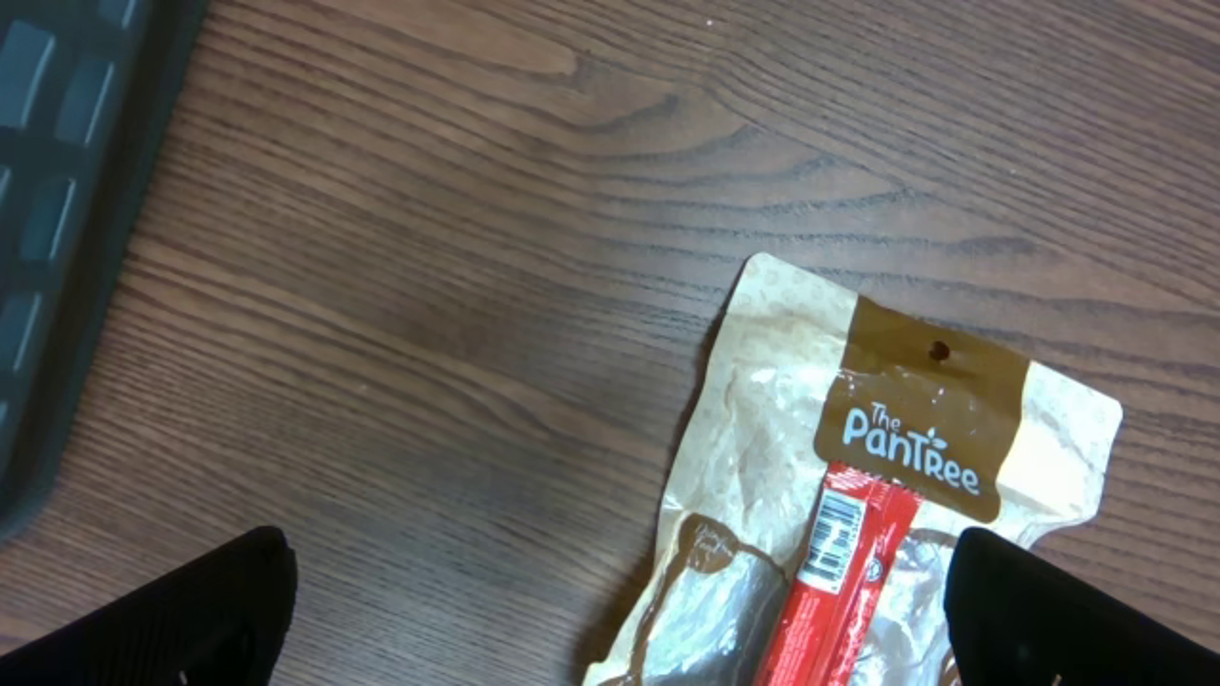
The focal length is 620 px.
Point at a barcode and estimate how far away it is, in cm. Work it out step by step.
Pixel: (841, 511)
Edges: (819, 587), (846, 496)
Apparent size = √((846 - 819)² + (587 - 496)²) = 95 px
True size ≈ 3.2 cm
Distance from the camera = focal length · true size / apparent size = 620 · 3.2 / 95 = 20.9 cm
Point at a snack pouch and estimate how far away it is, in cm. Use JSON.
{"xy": [866, 389], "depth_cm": 21.9}
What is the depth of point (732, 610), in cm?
22.5
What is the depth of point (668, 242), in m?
0.233
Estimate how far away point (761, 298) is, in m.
0.230
